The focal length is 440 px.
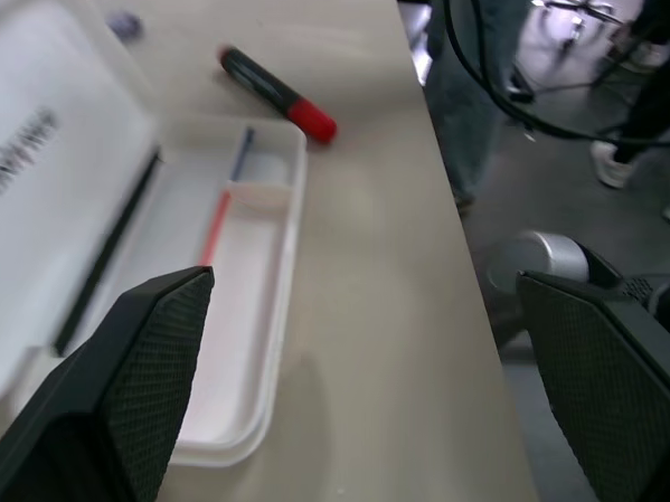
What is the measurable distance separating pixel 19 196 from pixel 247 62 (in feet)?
0.670

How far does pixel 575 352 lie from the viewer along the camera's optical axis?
0.079m

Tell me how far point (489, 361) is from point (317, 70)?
0.899 feet

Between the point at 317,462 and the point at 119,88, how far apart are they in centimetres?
19.6

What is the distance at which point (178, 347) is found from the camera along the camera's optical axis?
0.080 metres

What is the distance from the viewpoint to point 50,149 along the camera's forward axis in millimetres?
174

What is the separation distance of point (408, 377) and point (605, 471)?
0.118 metres

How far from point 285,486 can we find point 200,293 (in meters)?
0.094

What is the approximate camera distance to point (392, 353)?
7.68 inches

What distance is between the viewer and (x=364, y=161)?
293mm

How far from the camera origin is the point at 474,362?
0.193m

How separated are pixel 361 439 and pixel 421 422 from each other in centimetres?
2.5

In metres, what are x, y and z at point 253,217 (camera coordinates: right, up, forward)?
(-0.045, 0.018, 0.242)

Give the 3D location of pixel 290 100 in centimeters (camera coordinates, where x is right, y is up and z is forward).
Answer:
(-3.0, 10.1, 29.4)

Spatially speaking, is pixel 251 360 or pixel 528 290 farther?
pixel 251 360

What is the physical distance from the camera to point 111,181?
0.199 metres

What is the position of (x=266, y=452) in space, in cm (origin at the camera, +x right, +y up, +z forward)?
(-2.5, -7.4, 16.1)

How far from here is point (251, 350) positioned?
187 millimetres

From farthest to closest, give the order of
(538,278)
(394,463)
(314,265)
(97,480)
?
(314,265), (394,463), (538,278), (97,480)

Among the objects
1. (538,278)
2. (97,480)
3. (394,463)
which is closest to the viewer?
(97,480)

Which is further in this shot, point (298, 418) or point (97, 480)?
point (298, 418)

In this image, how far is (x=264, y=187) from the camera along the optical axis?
9.38 inches

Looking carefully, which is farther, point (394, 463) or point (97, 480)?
point (394, 463)
